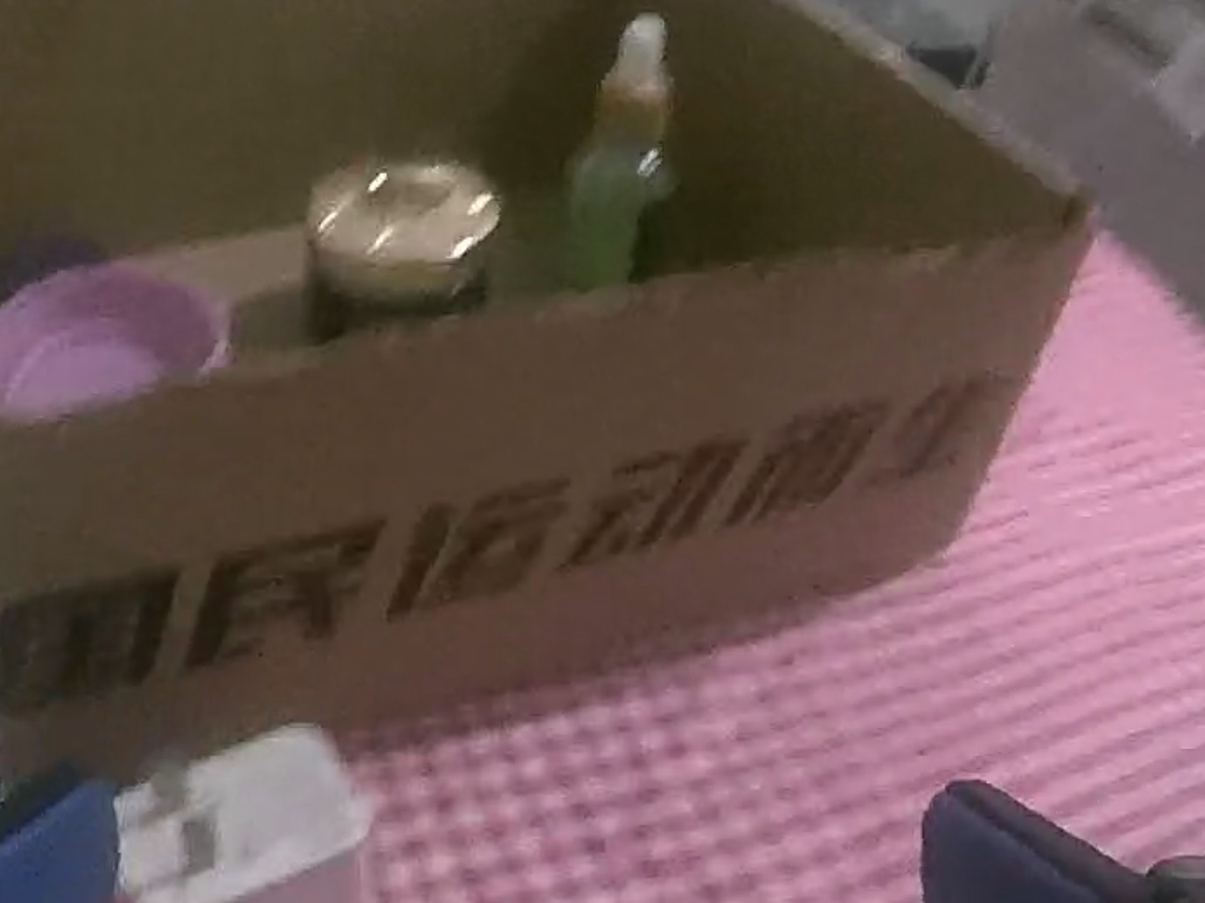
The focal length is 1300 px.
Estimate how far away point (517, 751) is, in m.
0.280
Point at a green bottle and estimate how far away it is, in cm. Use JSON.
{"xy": [619, 153], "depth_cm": 35.9}
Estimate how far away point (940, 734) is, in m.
0.291
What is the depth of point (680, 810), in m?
0.271
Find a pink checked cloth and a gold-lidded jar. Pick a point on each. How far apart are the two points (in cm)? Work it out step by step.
Pink checked cloth: at (859, 813), depth ≈ 27.4 cm
Gold-lidded jar: at (399, 224), depth ≈ 35.4 cm
Offset across the image ≈ 18.0 cm
Depth offset = 35.4 − 27.4 = 8.0 cm
Distance = √(offset across the image² + depth offset²) = √(18.0² + 8.0²) = 19.7 cm
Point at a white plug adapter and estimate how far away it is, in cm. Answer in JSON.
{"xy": [250, 867], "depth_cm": 20.2}
